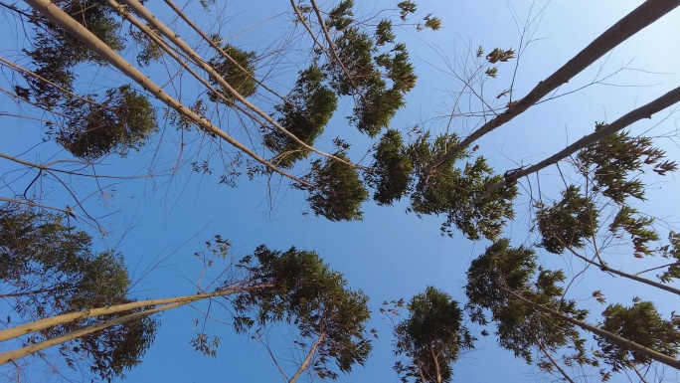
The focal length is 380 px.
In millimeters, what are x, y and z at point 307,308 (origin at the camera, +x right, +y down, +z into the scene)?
(-655, 2379, 7773)

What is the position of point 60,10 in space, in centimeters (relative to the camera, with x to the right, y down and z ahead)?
(-182, -118, 250)

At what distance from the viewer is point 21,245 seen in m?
5.96

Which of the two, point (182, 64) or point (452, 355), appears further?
point (452, 355)

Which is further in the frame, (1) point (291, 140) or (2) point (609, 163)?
(1) point (291, 140)

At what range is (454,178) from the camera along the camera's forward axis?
7.20 m

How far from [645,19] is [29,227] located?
26.4 ft

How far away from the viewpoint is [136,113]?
703 cm

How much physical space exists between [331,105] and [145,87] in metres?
4.93

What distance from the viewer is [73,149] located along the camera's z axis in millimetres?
6754

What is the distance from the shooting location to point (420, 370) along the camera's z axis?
750cm

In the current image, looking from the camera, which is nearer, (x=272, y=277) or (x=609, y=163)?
(x=609, y=163)

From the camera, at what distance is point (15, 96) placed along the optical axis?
4.03 m

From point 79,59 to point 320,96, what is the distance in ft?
14.5

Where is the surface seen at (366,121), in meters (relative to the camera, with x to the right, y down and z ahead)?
(0.53, -1.41, 7.77)

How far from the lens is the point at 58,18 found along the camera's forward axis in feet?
8.25

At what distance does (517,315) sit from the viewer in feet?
23.8

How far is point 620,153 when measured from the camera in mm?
5570

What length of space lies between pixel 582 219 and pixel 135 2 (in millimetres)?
6534

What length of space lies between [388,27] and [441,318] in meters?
5.96

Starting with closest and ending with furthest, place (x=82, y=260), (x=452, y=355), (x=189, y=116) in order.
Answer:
(x=189, y=116)
(x=82, y=260)
(x=452, y=355)

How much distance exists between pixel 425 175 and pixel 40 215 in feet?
21.5

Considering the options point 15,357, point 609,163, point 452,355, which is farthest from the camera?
point 452,355
